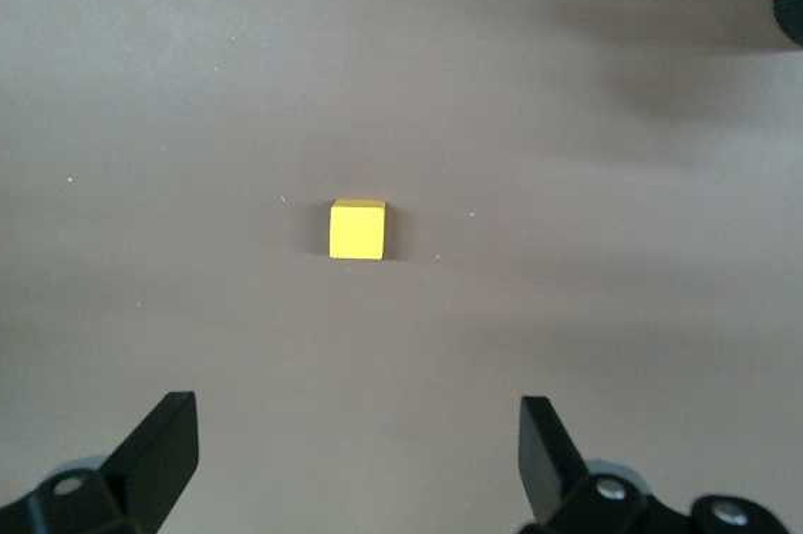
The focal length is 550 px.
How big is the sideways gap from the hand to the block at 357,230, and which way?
I'd say 25 millimeters left.
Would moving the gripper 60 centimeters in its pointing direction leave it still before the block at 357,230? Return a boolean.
false
